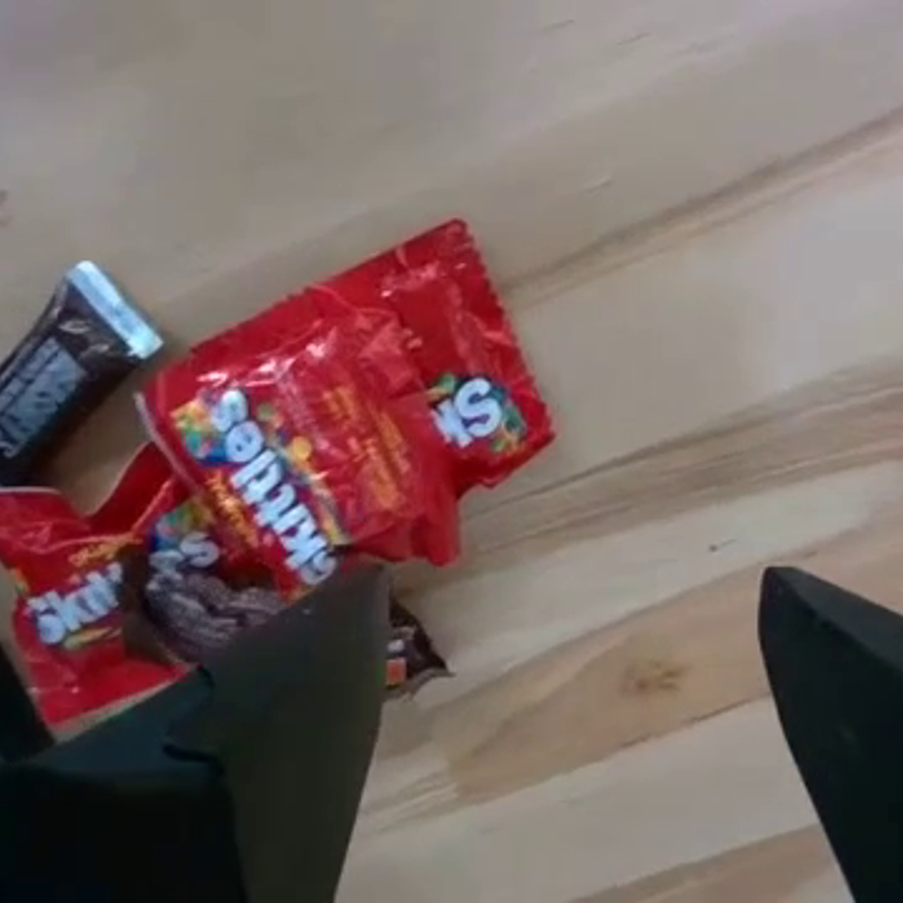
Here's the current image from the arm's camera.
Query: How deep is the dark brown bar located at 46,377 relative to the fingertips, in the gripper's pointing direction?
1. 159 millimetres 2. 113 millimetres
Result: 2
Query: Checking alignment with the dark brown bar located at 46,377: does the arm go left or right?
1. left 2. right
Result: 1
